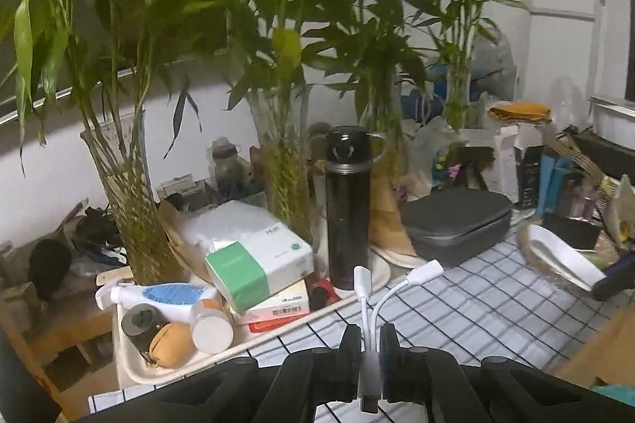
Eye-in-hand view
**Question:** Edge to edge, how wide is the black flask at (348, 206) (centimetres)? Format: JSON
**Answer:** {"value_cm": 5.9}

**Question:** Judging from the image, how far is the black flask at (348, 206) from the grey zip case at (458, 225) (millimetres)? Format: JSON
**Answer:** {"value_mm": 190}

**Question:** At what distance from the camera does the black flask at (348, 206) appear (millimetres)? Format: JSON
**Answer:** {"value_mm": 479}

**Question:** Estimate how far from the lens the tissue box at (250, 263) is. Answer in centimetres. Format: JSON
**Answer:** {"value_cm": 45.2}

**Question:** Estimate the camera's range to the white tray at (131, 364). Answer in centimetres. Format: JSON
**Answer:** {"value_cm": 37.7}

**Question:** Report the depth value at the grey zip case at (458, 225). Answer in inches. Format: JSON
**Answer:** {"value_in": 22.0}

